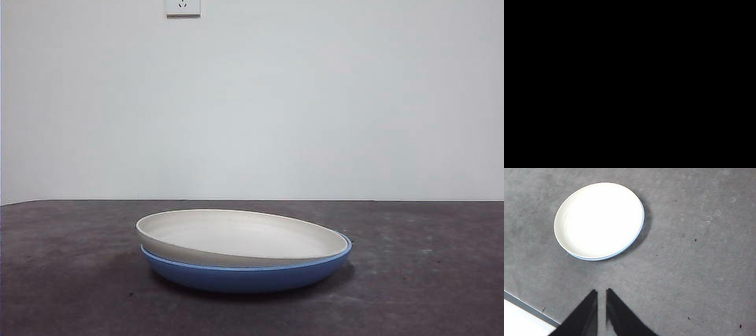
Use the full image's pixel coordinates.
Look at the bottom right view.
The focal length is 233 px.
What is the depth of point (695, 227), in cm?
46.1
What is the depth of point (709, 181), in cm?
50.9
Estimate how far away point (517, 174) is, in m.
0.744
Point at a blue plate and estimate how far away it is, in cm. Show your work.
Position in the image: (640, 223)
Endpoints: (568, 252), (630, 189)
Span in the image = √((630 − 568)² + (252 − 189)²) = 88 px
Actual span ≈ 19.7 cm
Depth = focal length × actual span / span in the image = 233 × 19.7 / 88 = 52.2 cm
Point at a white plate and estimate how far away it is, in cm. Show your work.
Position in the image: (597, 220)
Endpoints: (568, 252), (630, 189)
Span in the image = √((630 − 568)² + (252 − 189)²) = 88 px
Actual span ≈ 19.7 cm
Depth = focal length × actual span / span in the image = 233 × 19.7 / 88 = 52.2 cm
